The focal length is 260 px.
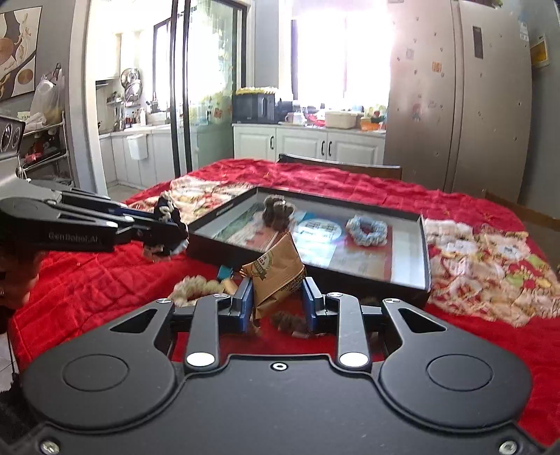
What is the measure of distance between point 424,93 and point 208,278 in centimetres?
145.2

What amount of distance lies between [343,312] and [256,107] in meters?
2.283

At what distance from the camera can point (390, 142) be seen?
53.84 inches

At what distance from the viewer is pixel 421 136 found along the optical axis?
49.59 inches

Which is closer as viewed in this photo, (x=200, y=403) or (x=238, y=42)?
(x=200, y=403)

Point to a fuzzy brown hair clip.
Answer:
(275, 211)

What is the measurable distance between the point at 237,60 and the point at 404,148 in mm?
1880

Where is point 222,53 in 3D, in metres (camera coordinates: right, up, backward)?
(-0.538, 1.609, -2.098)

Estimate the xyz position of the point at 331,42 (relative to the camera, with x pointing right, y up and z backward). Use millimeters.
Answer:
(496, 1670, -2003)

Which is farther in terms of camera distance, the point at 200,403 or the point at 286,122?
the point at 286,122

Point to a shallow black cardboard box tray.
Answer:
(425, 252)

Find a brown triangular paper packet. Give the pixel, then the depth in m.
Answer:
[274, 275], 0.139 m

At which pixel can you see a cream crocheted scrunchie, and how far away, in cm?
[196,284], 27.6 cm

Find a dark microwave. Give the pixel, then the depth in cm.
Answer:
[253,107], 213.4 cm

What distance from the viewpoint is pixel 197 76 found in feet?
6.382

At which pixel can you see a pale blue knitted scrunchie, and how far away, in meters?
(366, 229), 0.396 meters

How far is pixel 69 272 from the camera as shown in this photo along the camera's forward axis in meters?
0.294

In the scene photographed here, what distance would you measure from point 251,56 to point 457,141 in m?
2.093

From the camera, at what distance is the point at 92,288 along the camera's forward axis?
272 mm

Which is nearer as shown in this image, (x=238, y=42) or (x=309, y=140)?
(x=309, y=140)

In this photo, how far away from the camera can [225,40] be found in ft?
6.790

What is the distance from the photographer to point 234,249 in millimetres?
313

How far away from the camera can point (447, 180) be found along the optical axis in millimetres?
1262
